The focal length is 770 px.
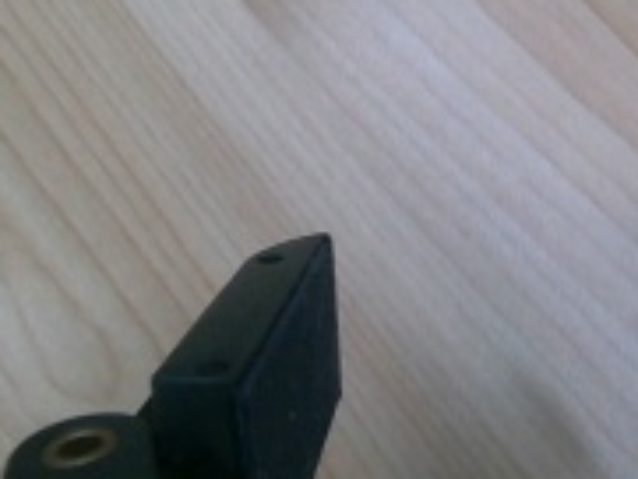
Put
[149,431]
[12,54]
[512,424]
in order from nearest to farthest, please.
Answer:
[149,431] → [512,424] → [12,54]

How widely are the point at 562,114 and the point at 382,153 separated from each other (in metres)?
0.037

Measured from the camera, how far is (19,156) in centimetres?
14.2

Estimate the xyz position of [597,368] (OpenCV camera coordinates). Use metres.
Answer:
(0.050, 0.023, 0.131)

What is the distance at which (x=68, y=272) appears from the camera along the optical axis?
136 mm

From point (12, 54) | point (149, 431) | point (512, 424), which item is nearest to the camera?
point (149, 431)

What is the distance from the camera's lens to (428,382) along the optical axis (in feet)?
0.428

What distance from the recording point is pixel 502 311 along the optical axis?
0.135 metres

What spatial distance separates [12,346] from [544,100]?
0.103m

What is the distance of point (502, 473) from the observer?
0.413 ft

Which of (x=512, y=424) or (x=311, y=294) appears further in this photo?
(x=512, y=424)

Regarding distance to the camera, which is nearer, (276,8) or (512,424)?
(512,424)

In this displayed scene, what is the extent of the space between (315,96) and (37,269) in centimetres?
5.5

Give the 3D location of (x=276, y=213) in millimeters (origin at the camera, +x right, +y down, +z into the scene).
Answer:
(-7, -5, 140)

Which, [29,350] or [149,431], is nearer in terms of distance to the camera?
[149,431]

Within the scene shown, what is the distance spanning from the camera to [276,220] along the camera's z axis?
0.457 feet

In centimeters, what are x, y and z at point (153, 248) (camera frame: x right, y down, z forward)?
(-2.7, 0.1, 13.7)

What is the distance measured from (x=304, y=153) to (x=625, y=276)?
0.210 feet

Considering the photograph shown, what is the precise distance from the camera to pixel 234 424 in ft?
0.225

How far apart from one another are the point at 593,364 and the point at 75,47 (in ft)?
0.358

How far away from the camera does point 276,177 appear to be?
0.466 ft

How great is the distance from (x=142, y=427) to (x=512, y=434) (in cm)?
7.7

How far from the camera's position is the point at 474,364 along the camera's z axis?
131mm
